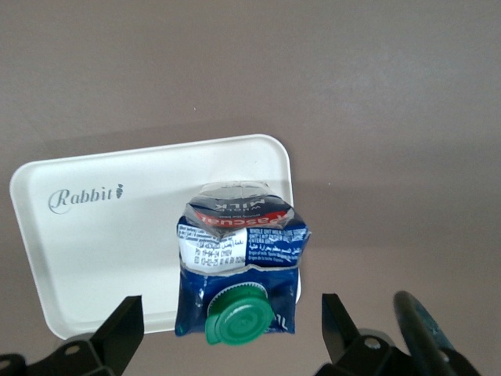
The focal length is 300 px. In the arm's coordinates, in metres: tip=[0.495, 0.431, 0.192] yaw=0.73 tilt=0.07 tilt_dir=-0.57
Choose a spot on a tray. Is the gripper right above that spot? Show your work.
Tray: at (98, 215)
Where the gripper would land: (232, 299)
Offset right in the image ≈ -0.157 m
Offset up in the image ≈ 0.002 m
Image right, in the arm's axes = (cos(yaw), sin(yaw)) = (cos(0.73), sin(0.73)) = (0.745, 0.667)
Image up, in the arm's axes = (-sin(yaw), cos(yaw)) = (-0.667, 0.745)
Move = offset right × image right + offset up × image up = -0.157 × (0.745, 0.667) + 0.002 × (-0.667, 0.745) = (-0.118, -0.103) m
Target = tip + move = (0.495, 0.431) + (-0.118, -0.103) = (0.377, 0.328) m
Length of the move = √((-0.118)² + (-0.103)²) = 0.157 m
Lined up (within 0.02 m)? 0.157 ≥ 0.02, so no
